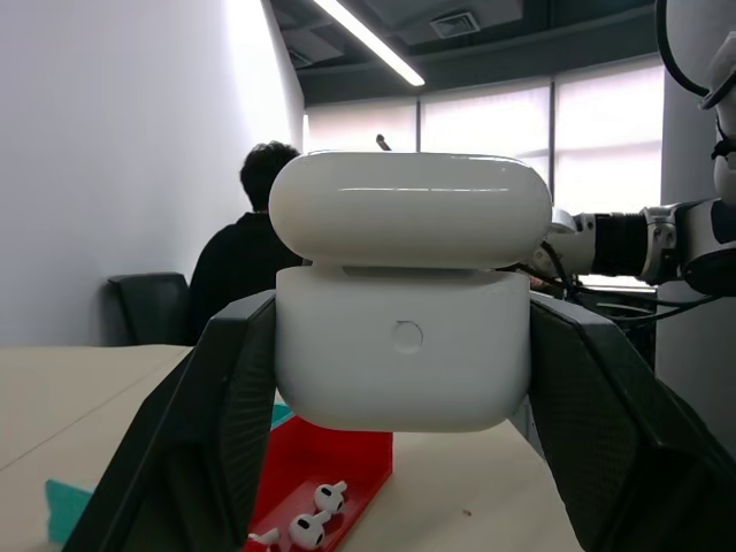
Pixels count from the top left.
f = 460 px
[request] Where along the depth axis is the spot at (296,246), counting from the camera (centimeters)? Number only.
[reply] 8.5
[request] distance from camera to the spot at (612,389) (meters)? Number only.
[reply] 0.062
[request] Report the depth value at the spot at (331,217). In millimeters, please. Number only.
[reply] 80
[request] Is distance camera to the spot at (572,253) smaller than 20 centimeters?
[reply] no
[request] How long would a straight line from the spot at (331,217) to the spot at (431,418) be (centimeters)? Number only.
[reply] 4.1
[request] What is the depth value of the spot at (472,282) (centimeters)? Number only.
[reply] 8.6
